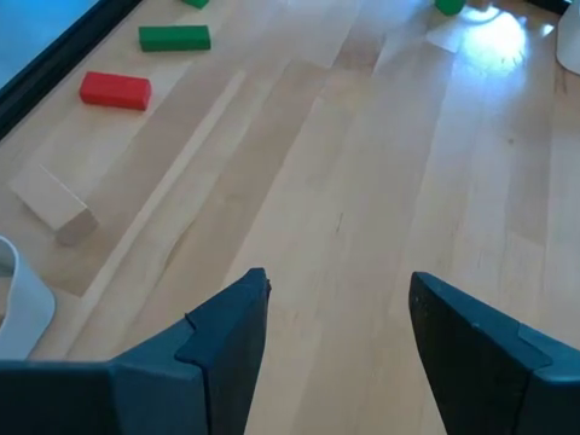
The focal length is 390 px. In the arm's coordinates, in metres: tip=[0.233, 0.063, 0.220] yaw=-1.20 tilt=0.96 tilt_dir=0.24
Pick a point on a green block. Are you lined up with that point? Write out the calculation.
Green block: at (173, 38)
Where the gripper would land if lowered straight down: (264, 414)
Offset right in the image ≈ -0.127 m
Offset up in the image ≈ 0.367 m
Image right, in the arm's axes = (cos(yaw), sin(yaw)) = (cos(-1.20), sin(-1.20)) = (0.362, -0.932)
Image up, in the arm's axes = (-sin(yaw), cos(yaw)) = (0.932, 0.362)
Move = offset right × image right + offset up × image up = -0.127 × (0.362, -0.932) + 0.367 × (0.932, 0.362) = (0.296, 0.251) m
New position = tip + move = (0.233, 0.063) + (0.296, 0.251) = (0.529, 0.314) m
Distance to move = √(0.296² + 0.251²) = 0.388 m
Lined up (within 0.02 m)? 0.388 ≥ 0.02, so no
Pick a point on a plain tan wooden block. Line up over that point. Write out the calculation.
Plain tan wooden block: at (39, 189)
Where the gripper would land if lowered straight down: (264, 414)
Offset right in the image ≈ -0.192 m
Offset up in the image ≈ 0.151 m
Image right, in the arm's axes = (cos(yaw), sin(yaw)) = (cos(-1.20), sin(-1.20)) = (0.362, -0.932)
Image up, in the arm's axes = (-sin(yaw), cos(yaw)) = (0.932, 0.362)
Move = offset right × image right + offset up × image up = -0.192 × (0.362, -0.932) + 0.151 × (0.932, 0.362) = (0.071, 0.234) m
New position = tip + move = (0.233, 0.063) + (0.071, 0.234) = (0.304, 0.297) m
Distance to move = √(0.071² + 0.234²) = 0.245 m
Lined up before the move (within 0.02 m)? 0.245 ≥ 0.02, so no
